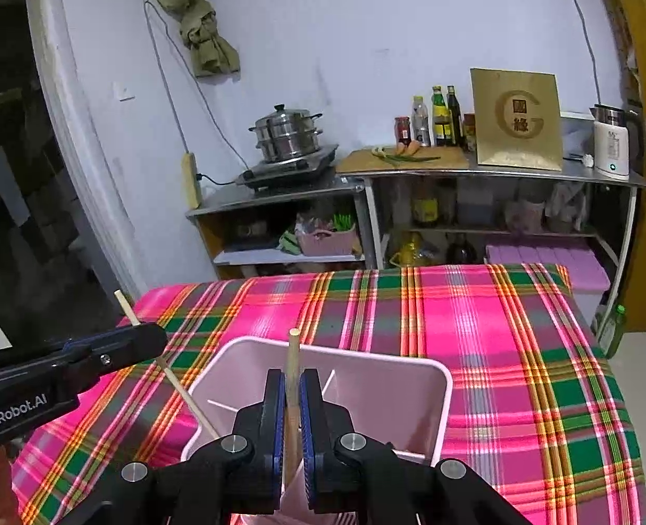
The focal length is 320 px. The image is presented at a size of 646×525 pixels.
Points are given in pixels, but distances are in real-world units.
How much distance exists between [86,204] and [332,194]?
0.932 metres

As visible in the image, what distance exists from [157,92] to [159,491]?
1.401 meters

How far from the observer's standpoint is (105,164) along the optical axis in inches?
35.54

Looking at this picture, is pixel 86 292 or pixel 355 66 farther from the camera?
pixel 86 292

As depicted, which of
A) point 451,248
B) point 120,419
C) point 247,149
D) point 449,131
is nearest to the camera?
point 120,419

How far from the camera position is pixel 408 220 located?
137.2cm

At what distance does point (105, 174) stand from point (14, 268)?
2.085 meters

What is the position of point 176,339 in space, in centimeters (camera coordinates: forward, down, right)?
(45.7, 11.8, -22.9)

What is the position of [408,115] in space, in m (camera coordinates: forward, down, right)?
(1.266, -0.642, 0.381)

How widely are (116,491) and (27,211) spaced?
2807mm

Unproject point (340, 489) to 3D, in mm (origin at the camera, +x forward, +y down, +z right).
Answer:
(62, 52, 6)

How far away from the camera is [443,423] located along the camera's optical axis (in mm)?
127

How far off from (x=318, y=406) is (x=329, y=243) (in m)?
1.090

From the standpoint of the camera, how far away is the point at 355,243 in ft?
3.796

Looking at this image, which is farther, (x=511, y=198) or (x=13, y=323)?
(x=13, y=323)

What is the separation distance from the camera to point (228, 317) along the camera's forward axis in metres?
0.482

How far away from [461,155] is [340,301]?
0.840 metres

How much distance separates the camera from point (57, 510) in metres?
0.187

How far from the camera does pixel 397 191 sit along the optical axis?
4.316ft

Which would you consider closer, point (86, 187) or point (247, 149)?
point (86, 187)

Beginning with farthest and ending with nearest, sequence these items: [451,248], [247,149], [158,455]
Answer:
[247,149]
[451,248]
[158,455]

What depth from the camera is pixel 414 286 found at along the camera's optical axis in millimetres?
464

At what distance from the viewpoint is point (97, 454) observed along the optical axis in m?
0.268
